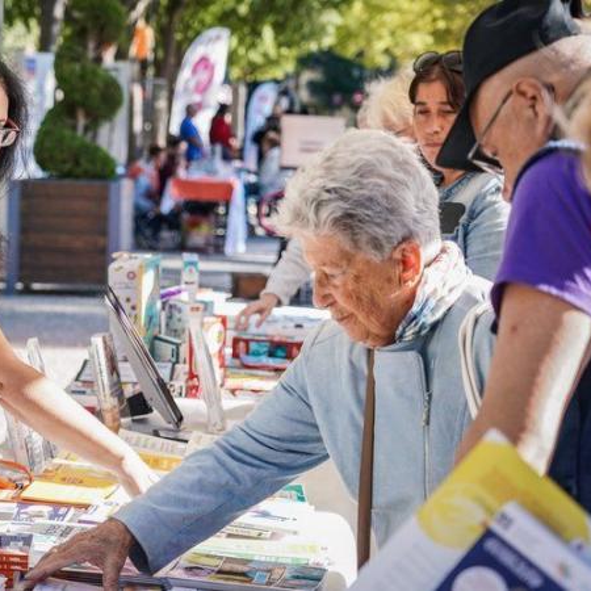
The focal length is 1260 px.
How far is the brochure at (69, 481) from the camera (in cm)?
316.4
